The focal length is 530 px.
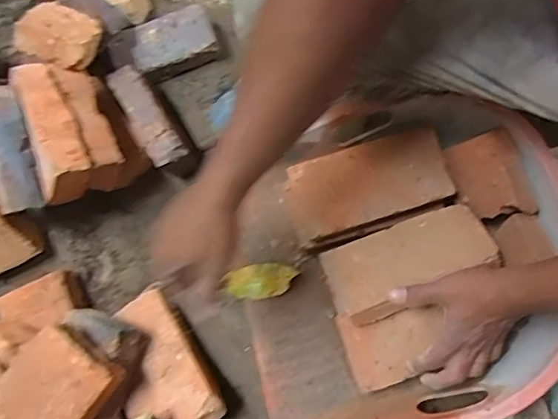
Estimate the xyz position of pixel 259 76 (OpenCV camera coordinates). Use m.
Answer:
(-0.013, -0.099, 0.404)

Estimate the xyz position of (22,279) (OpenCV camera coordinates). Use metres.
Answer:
(-0.363, 0.101, 0.799)

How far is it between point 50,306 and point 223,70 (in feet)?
1.34

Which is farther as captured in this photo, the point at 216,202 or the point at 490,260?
the point at 490,260

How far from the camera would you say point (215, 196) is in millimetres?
460

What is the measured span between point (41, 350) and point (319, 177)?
0.37m

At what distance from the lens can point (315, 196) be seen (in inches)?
26.37

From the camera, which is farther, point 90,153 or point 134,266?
point 134,266

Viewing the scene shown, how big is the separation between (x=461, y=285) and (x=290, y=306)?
0.25 metres

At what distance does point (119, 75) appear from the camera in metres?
0.74

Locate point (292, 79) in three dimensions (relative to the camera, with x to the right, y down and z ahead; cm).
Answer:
(1.1, -9.5, 39.5)

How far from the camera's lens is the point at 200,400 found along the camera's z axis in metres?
0.63

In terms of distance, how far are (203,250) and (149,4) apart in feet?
1.67

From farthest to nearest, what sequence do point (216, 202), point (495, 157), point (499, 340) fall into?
point (495, 157)
point (499, 340)
point (216, 202)

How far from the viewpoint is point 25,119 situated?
0.67 meters

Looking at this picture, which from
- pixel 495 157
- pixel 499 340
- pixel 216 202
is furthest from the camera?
pixel 495 157

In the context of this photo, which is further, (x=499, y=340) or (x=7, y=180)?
(x=7, y=180)

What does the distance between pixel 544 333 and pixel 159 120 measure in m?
0.55

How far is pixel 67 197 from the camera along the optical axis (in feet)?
2.26

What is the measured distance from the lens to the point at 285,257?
734mm

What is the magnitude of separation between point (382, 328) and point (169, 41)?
0.50 metres

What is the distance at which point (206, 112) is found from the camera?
79.5 cm

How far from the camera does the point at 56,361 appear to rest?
0.60 m
